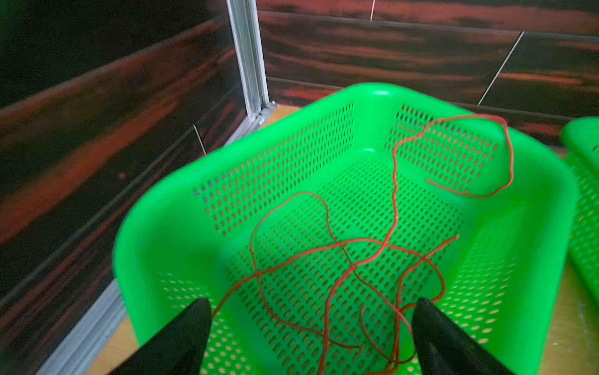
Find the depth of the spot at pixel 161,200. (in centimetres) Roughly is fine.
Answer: I'd say 19 cm.
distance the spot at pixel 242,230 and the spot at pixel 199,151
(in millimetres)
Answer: Just about 208 mm.
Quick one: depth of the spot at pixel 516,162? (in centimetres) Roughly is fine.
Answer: Maybe 24 cm.
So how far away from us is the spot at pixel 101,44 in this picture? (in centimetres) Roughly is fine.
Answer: Somewhere near 23 cm.
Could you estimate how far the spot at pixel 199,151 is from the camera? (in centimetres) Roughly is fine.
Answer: 39 cm.
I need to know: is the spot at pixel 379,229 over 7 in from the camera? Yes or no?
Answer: yes
